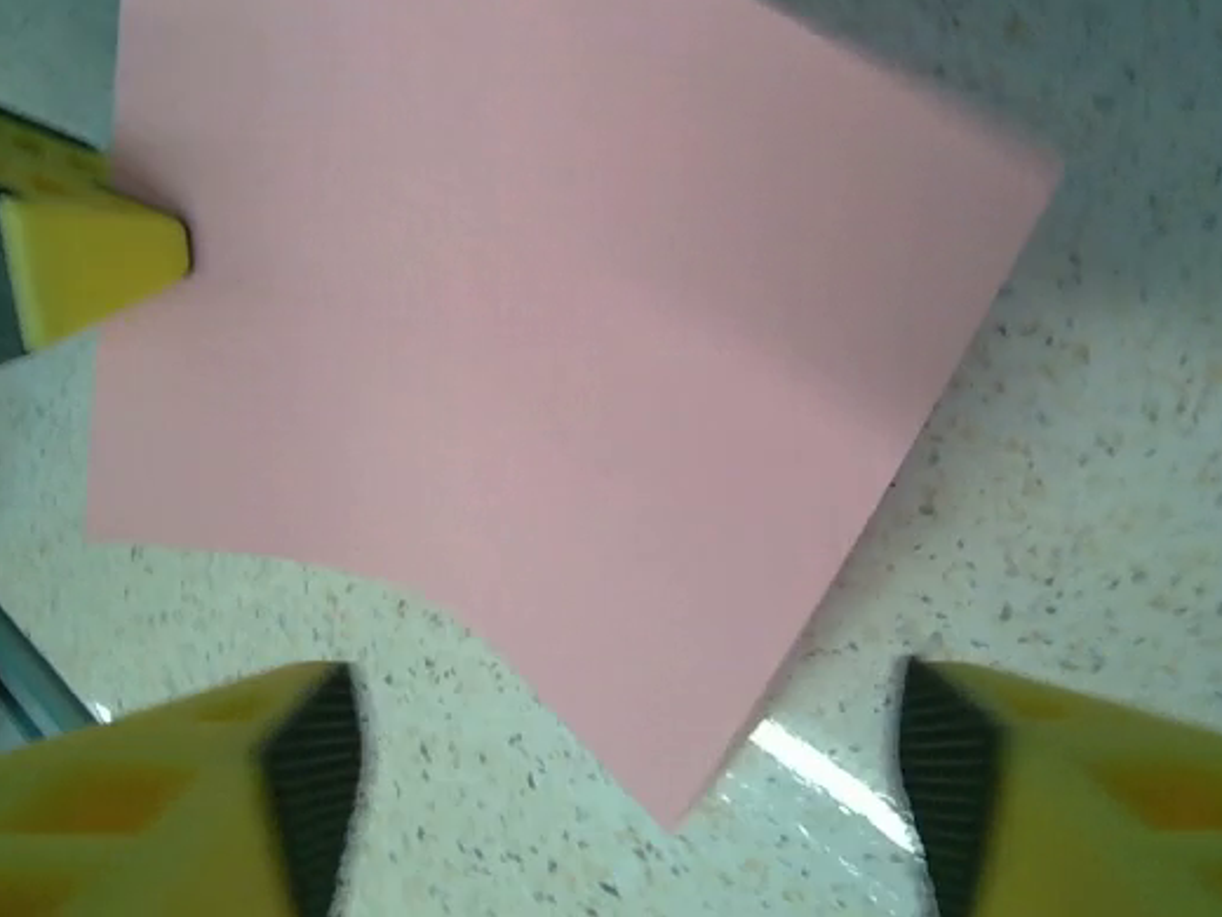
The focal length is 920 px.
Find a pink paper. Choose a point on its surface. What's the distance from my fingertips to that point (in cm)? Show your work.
Where the fingertips would meet: pixel (630, 706), depth ≈ 9.3 cm
Pink paper: pixel (574, 318), depth ≈ 21.1 cm
Forward = object depth - fingertip depth = 21.1 - 9.3 = 11.8 cm
Right of the fingertips ≈ -1.1 cm
Down from the fingertips ≈ -4.5 cm
Distance = √(forward² + right² + down²) = √(11.8² + (-1.1)² + (-4.5)²) = 12.7 cm
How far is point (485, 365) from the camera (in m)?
0.221
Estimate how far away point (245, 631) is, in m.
0.314
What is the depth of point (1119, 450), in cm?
18.5
